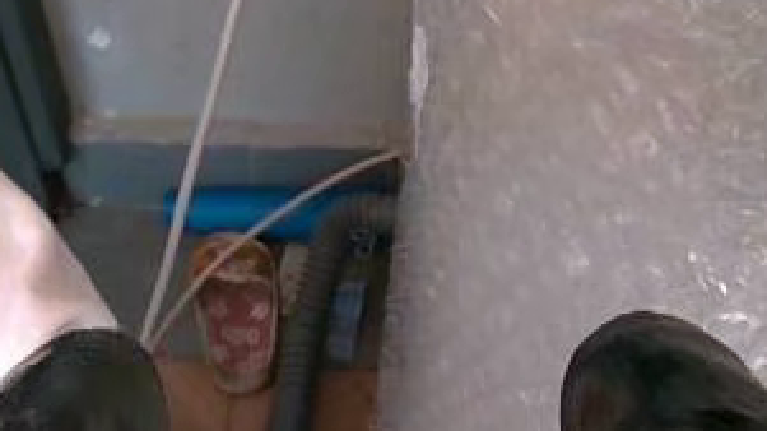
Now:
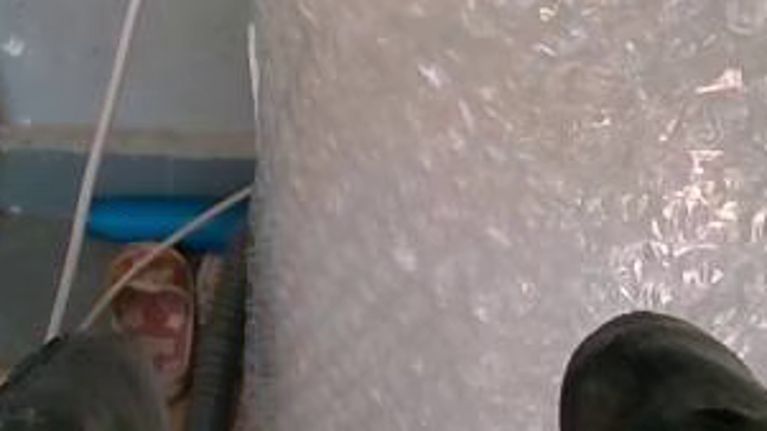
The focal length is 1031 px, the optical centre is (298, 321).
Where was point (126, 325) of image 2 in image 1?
[210, 316]
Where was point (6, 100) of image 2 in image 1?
[91, 93]
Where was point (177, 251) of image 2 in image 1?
[259, 241]
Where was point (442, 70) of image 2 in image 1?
[641, 73]
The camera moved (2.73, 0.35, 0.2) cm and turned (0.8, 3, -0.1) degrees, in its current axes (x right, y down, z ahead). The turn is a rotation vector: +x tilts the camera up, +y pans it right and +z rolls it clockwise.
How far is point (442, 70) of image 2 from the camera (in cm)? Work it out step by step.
In image 1: (641, 73)
Lens distortion: small
Corrected for the turn = (641, 73) rotated by (-0.8, -3, 0.1) degrees = (581, 93)
Disparity in x = 581 - 442 = 139 px
Pixels from centre = 581 - 298 = 283 px
Depth = (focal length × move right - pixels from centre × move ahead) / disparity = (1031 × 2.73 - 283 × 0.2) / 139 = (2814.63 - 56.6) / 139 = 2758.03 / 139 = 19.8 cm
